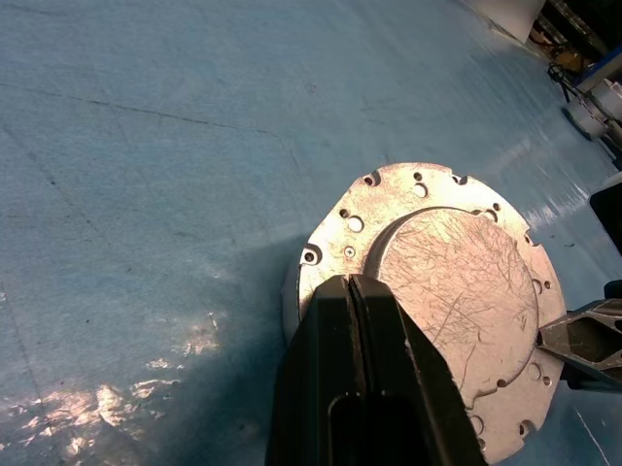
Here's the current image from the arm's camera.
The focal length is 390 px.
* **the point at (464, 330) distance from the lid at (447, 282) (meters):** 0.015
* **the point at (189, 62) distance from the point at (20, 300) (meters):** 0.126
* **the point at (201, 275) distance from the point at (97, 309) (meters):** 0.033
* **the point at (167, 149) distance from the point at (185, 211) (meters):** 0.028
